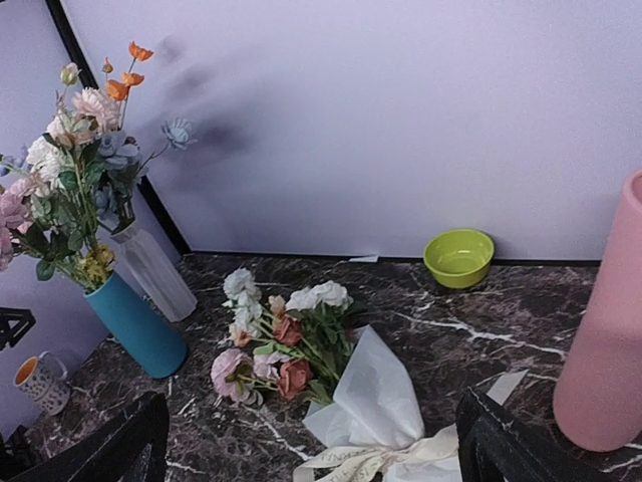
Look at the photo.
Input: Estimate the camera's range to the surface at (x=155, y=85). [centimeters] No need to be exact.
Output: 65
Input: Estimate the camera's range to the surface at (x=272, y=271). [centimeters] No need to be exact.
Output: 74
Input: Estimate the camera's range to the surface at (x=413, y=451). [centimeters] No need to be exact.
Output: 28
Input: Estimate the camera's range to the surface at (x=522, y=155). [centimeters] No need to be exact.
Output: 41
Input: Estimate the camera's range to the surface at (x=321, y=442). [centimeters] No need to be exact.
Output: 38
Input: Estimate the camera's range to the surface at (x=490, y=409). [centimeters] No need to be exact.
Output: 8
